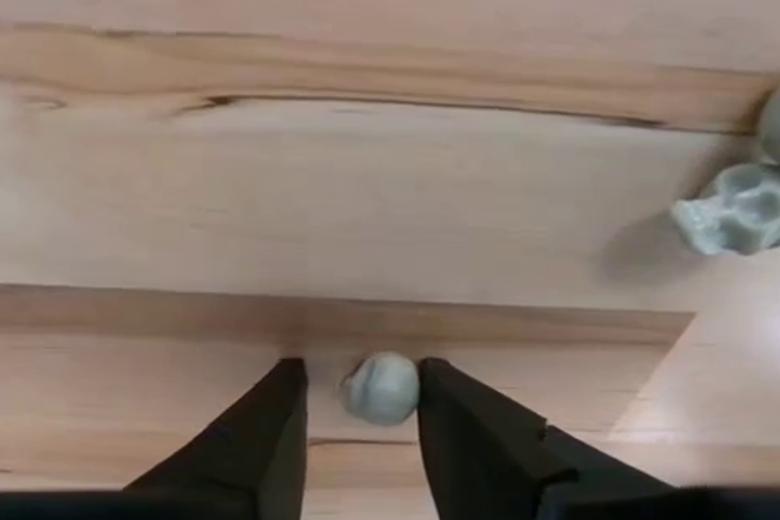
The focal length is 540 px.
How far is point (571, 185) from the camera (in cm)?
8.1
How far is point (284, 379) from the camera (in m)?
0.093
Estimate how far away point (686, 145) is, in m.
0.077
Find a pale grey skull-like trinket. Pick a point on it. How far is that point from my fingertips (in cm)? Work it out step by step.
Where the fingertips would meet: at (371, 376), depth ~ 10.9 cm
Pale grey skull-like trinket: at (752, 211), depth ~ 7.9 cm
Forward = object depth - fingertip depth = 7.9 - 10.9 = -3.0 cm
Right of the fingertips ~ 5.4 cm
Down from the fingertips ~ -2.9 cm
Total distance = sqrt(forward**2 + right**2 + down**2) = sqrt((-3.0)**2 + 5.4**2 + (-2.9)**2) = 6.8 cm
